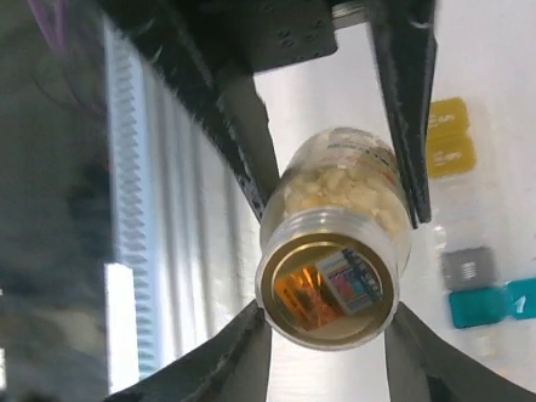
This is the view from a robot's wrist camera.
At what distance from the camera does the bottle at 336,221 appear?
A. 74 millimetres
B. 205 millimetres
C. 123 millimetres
C.
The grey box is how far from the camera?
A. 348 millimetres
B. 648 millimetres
A.
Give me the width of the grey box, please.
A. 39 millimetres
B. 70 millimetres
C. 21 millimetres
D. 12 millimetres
A.
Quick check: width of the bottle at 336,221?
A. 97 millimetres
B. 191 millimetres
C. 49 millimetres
C.
